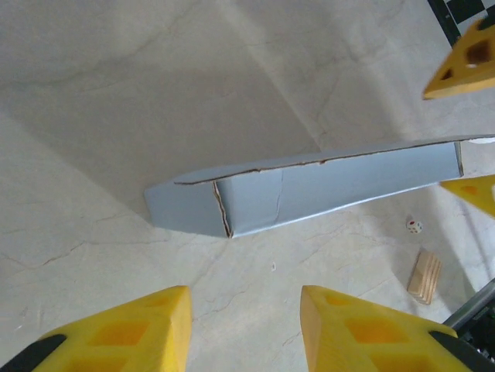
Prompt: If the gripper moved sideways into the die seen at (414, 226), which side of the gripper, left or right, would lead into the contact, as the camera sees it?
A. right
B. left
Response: A

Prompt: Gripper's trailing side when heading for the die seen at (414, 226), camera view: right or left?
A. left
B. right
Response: A

